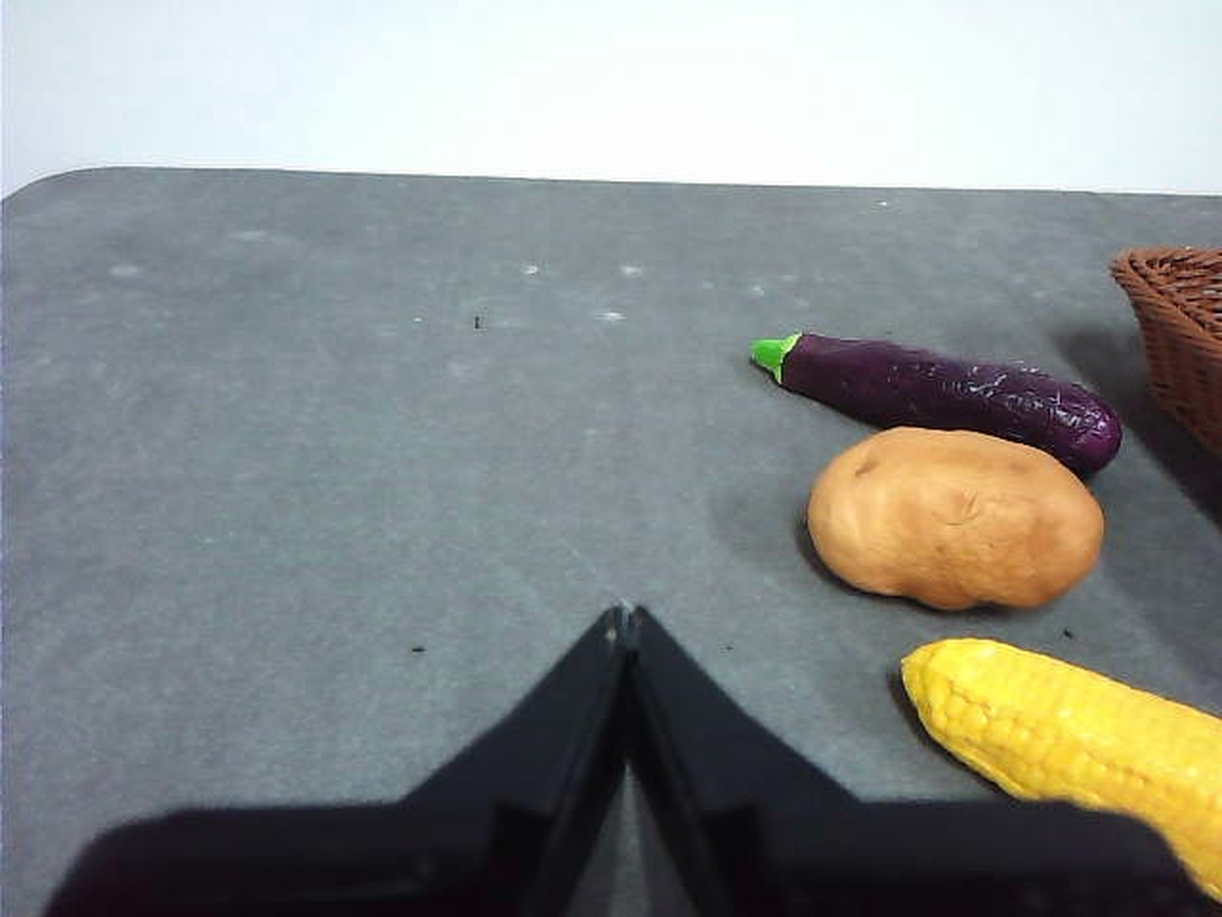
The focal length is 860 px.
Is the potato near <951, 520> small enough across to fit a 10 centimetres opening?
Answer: Yes.
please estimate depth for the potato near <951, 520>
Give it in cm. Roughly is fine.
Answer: 28
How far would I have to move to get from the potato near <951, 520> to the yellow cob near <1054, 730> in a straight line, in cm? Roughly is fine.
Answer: 7
